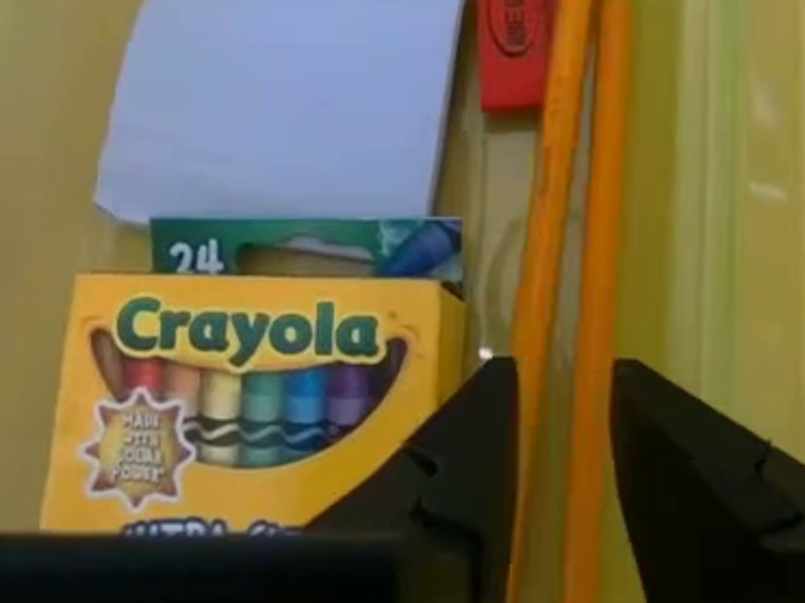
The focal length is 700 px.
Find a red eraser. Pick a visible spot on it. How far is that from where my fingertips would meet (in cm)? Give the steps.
Where the fingertips would meet: pixel (572, 384), depth ≈ 10.9 cm
Red eraser: pixel (515, 18), depth ≈ 16.0 cm
Ahead = object depth - fingertip depth = 16.0 - 10.9 = 5.1 cm
Right of the fingertips ≈ -0.8 cm
Down from the fingertips ≈ -7.5 cm
Distance = √(ahead² + right² + down²) = √(5.1² + (-0.8)² + (-7.5)²) = 9.1 cm
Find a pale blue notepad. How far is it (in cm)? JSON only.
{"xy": [287, 70], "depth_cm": 15.9}
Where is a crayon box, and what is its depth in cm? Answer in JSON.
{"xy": [250, 402], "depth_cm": 12.6}
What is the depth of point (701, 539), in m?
0.072
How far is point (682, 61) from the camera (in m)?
0.165
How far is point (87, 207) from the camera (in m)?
0.168
